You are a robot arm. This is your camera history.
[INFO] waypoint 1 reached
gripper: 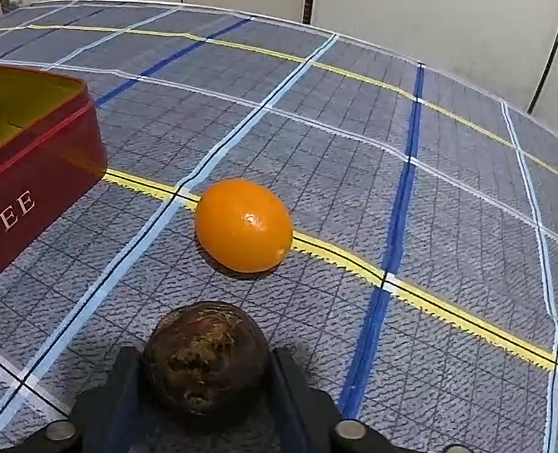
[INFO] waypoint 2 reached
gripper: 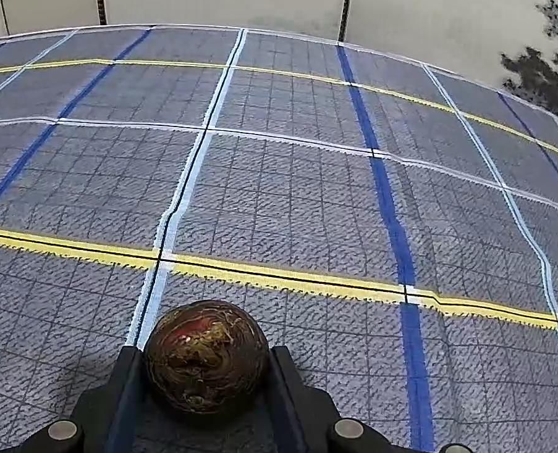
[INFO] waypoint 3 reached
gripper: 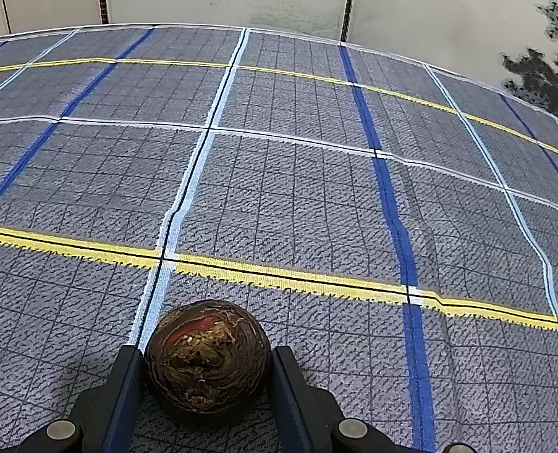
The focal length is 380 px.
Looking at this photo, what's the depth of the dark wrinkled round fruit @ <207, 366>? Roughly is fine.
Approx. 0.10 metres
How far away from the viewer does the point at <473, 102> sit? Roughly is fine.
Approx. 0.34 metres
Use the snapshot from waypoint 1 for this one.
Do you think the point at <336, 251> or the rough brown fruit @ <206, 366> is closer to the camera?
The rough brown fruit @ <206, 366>
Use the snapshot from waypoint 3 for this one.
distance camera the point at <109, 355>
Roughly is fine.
Approx. 0.12 metres
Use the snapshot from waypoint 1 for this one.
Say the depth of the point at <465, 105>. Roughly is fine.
Approx. 0.33 metres
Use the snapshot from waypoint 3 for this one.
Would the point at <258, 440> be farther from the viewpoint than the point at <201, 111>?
Nope
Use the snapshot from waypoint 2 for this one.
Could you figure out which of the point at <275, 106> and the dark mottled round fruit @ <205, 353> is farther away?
The point at <275, 106>
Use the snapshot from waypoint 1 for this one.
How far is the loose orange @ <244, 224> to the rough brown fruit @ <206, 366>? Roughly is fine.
Approx. 0.05 metres
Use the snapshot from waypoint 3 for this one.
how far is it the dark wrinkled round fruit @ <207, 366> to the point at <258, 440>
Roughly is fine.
Approx. 0.03 metres
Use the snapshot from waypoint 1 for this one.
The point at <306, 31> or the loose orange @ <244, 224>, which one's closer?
The loose orange @ <244, 224>
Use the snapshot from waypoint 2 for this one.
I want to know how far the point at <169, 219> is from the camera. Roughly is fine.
Approx. 0.17 metres
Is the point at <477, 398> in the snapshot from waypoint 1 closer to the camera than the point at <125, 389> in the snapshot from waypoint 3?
Nope
